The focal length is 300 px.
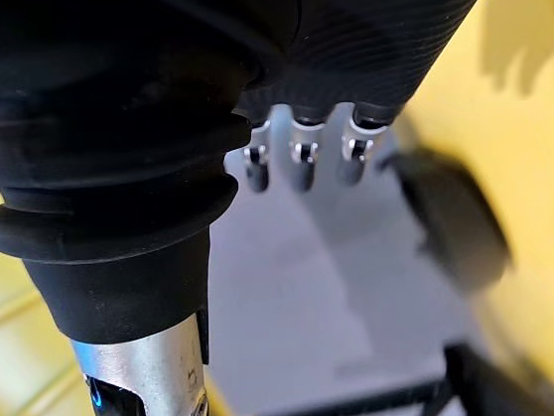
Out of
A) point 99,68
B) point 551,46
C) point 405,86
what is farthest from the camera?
point 551,46

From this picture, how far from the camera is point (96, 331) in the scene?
0.072 m

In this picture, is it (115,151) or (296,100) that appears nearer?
(115,151)

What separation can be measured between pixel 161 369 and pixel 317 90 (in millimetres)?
96

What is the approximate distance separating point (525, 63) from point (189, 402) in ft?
0.737

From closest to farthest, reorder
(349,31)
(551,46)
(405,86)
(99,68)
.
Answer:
(99,68) < (349,31) < (405,86) < (551,46)

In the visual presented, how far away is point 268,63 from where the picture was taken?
0.216 feet

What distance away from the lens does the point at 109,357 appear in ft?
0.250

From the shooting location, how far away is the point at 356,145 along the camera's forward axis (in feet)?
0.526

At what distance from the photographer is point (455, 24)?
7.3cm

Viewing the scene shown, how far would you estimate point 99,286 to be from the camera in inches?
2.56

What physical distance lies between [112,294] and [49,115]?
0.133 feet

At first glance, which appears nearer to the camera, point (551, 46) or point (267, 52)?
point (267, 52)

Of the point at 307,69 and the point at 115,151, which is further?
the point at 307,69

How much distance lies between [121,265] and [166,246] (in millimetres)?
11

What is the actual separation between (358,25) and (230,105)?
33 millimetres

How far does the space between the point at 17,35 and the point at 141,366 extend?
3.09 inches

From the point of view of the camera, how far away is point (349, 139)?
0.520ft

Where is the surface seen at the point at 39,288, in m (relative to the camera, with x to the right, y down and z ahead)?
(-0.059, 0.020, 0.071)

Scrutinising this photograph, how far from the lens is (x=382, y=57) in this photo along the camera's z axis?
80 millimetres

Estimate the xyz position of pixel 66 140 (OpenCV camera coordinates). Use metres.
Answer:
(-0.033, -0.010, 0.045)

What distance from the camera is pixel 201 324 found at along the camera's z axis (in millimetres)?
90

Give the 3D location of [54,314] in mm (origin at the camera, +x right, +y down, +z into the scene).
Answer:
(-59, 28, 75)
